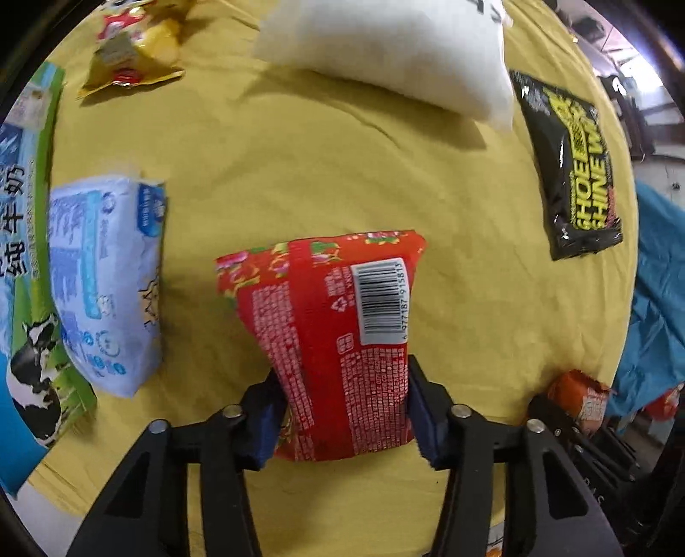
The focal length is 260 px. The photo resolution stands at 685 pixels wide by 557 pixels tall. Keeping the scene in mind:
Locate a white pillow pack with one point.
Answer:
[385,47]

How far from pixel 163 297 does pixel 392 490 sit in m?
0.15

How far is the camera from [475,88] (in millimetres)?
72

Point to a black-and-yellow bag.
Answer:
(574, 167)

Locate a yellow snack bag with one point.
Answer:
[132, 56]

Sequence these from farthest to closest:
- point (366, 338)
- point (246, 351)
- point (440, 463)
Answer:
point (246, 351) > point (366, 338) > point (440, 463)

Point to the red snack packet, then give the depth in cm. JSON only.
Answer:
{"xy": [338, 343], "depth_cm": 8.4}

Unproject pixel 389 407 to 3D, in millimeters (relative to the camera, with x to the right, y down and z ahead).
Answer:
(17, 44, 92)

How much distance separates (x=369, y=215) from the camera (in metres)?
0.10

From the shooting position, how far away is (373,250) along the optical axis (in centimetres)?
8.6

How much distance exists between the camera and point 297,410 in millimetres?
87

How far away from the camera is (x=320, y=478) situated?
0.11 m

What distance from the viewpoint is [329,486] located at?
0.11 meters

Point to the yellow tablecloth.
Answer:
(300, 171)

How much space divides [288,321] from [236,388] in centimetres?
5.0

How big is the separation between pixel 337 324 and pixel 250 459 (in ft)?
0.16

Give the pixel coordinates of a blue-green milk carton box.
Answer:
(21,257)

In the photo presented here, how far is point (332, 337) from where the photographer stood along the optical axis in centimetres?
8.3

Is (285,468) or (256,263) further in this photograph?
(285,468)

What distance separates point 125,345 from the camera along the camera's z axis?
3.04 inches

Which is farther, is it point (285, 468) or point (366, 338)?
point (285, 468)

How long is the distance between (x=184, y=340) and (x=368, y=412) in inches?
3.42

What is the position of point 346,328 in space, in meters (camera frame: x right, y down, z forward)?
(0.000, 0.012, 0.083)
